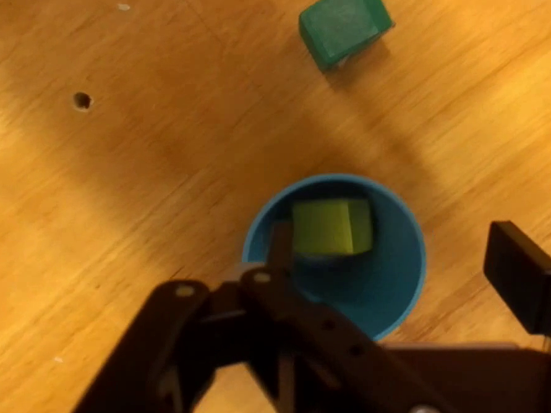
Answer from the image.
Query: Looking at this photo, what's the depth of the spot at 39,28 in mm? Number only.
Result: 253
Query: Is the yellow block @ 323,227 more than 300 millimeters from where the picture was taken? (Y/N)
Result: N
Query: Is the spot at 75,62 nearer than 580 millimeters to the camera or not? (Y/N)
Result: Y
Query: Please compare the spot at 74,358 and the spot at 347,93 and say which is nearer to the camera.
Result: spot at 347,93
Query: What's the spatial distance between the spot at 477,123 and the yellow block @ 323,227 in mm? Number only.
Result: 111
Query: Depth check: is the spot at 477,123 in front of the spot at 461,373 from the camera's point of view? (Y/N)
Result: N
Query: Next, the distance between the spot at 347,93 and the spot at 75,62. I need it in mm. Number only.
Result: 147
